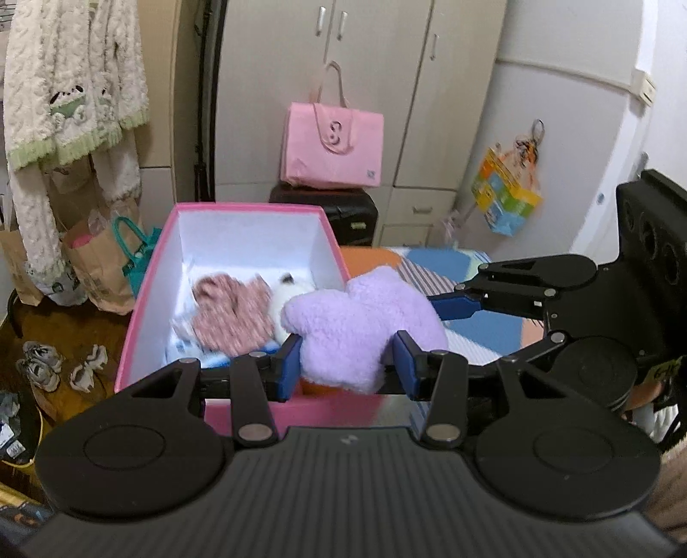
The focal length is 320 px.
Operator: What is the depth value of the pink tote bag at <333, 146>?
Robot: The depth is 38.2 inches.
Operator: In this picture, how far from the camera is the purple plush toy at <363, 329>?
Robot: The camera is 5.9 inches from the purple plush toy at <363, 329>.
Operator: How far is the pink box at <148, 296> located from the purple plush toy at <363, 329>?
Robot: I'd say 8.7 inches.
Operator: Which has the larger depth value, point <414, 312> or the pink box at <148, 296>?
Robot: The pink box at <148, 296> lies farther out.
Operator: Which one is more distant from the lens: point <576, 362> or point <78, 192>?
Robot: My answer is point <78, 192>.
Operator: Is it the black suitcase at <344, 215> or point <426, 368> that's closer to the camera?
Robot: Point <426, 368> is nearer the lens.
